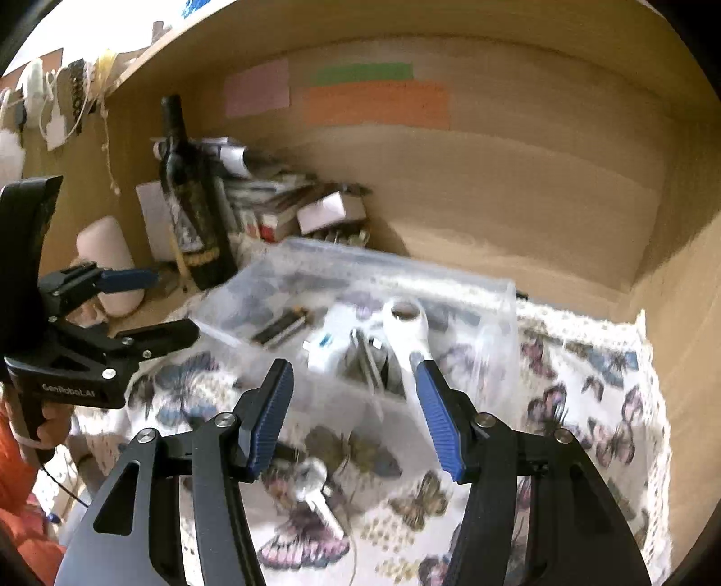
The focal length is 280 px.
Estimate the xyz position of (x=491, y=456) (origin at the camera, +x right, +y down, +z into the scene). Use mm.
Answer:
(37, 42, 59)

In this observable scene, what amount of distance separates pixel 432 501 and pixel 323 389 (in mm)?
133

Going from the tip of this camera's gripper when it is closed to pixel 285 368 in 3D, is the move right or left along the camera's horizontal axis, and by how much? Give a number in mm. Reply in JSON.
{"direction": "left", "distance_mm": 29}

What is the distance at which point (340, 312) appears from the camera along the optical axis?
31.9 centimetres

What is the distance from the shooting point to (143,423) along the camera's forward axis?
195 millimetres

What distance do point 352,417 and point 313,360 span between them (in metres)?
0.06

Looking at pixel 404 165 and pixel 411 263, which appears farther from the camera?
pixel 404 165

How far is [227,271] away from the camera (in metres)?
0.38

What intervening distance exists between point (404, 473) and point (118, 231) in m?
0.47

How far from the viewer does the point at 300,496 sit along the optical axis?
161mm

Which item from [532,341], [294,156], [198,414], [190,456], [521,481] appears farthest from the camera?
[294,156]

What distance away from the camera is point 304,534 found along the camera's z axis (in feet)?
0.45

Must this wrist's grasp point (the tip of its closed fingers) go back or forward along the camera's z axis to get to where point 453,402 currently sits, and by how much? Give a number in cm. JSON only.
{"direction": "back", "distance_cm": 4.4}

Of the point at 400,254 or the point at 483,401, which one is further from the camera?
the point at 400,254

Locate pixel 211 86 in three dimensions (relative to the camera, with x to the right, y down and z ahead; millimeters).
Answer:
(-265, -398, 357)

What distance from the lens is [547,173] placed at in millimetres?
252

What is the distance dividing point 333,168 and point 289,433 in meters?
0.35

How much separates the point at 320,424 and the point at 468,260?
0.971 feet

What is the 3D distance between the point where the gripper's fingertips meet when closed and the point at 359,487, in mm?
105

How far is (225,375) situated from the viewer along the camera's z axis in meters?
0.25

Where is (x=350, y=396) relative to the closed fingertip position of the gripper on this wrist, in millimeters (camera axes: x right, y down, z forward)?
(-3, 47, 101)

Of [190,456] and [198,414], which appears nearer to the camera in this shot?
[190,456]

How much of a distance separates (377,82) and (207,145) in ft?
0.78

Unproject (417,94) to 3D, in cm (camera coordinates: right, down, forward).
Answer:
(8.0, -25.3, 26.9)

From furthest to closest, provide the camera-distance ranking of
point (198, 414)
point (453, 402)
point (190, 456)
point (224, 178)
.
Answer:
point (224, 178), point (198, 414), point (453, 402), point (190, 456)

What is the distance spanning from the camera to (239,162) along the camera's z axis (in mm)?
300

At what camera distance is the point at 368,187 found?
14.84 inches
